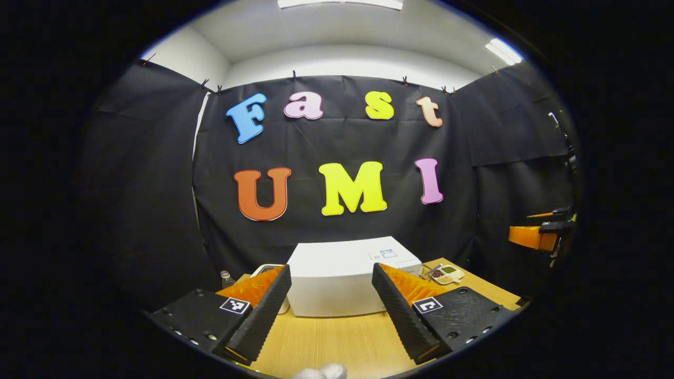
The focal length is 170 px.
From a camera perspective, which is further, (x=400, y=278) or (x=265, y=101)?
(x=265, y=101)

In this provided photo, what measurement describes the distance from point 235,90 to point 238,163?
0.597 metres

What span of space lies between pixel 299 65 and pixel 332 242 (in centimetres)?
124.3

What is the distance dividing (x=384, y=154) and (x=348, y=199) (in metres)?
0.333

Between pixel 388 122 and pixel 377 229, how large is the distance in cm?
67.3

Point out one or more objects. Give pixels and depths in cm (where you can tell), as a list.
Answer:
- wooden table (337, 342)
- white microwave oven (345, 281): 37.0 cm

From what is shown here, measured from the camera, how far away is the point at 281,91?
810 mm

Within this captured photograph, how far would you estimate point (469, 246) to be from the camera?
76.9 centimetres

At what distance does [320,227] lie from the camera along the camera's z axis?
793mm

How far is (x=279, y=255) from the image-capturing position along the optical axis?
2.448ft

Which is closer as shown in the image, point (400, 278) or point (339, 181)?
point (400, 278)

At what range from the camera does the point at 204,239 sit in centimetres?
65.0

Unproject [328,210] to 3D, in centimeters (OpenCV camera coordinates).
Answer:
(-3.0, 10.2, 80.0)

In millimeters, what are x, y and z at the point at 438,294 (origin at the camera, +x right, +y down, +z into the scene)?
(66, 74, 72)

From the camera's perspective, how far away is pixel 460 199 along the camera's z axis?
0.811 m

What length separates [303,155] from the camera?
81.1 centimetres

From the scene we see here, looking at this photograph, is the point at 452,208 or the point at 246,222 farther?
the point at 452,208

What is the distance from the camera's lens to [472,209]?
796 millimetres
